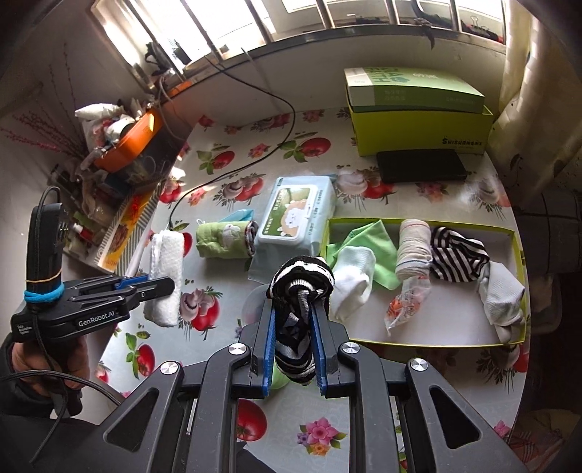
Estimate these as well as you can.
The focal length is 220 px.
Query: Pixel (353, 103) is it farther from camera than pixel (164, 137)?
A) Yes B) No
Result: B
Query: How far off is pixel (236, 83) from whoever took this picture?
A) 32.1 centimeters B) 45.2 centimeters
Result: B
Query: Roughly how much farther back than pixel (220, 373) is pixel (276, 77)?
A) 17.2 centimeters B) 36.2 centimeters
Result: B
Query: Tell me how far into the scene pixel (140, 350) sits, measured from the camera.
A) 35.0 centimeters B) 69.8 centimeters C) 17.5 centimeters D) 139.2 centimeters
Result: A
